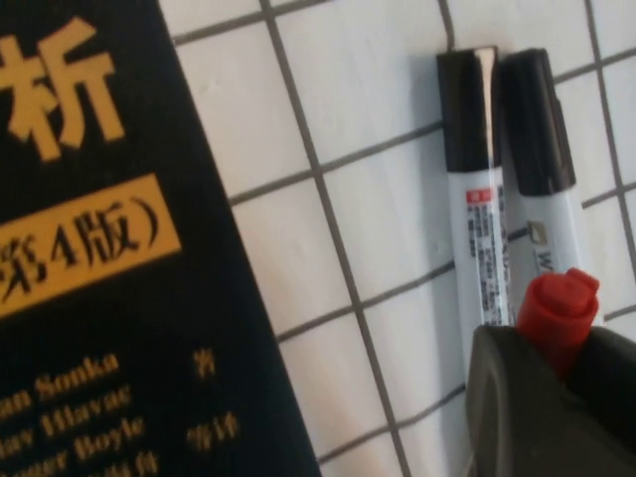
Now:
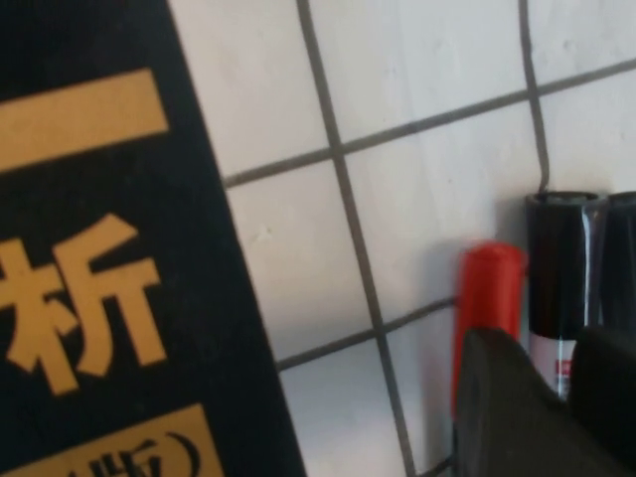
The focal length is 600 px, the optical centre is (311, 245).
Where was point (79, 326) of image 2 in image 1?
[59, 106]
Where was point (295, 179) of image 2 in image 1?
[235, 38]
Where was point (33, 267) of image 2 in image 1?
[24, 58]
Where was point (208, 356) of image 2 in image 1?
[157, 136]
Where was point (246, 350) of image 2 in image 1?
[186, 132]
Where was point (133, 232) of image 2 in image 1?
[93, 31]
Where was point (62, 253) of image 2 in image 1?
[44, 48]
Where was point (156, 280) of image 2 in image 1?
[112, 70]
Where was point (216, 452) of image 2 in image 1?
[170, 214]
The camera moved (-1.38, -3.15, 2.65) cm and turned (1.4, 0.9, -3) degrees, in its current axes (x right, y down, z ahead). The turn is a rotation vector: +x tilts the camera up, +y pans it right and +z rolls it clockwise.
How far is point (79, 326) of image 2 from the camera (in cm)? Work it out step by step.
Same point in image 1: (59, 106)
Lens distortion: small
Without the rotation = (59, 106) rotated by (-1.4, -0.9, 3) degrees = (57, 107)
Parallax in y = 107 − 326 = -219 px
Pixels from centre = 107 − 245 = -138 px
Depth = (focal length × move down − pixels from centre × move ahead) / parallax = (600 × (-3.15) − (-138) × 2.65) / (-219) = (-1890 − (-365.7)) / (-219) = -1524.3 / (-219) = 7.0 cm
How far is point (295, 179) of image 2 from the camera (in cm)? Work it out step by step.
Same point in image 1: (235, 38)
Lens distortion: small
Without the rotation = (235, 38) rotated by (-1.4, -0.9, 3) degrees = (237, 50)
Parallax in y = 50 − 179 = -129 px
Pixels from centre = 50 − 245 = -195 px
Depth = (focal length × move down − pixels from centre × move ahead) / parallax = (600 × (-3.15) − (-195) × 2.65) / (-129) = (-1890 − (-516.75)) / (-129) = -1373.25 / (-129) = 10.6 cm
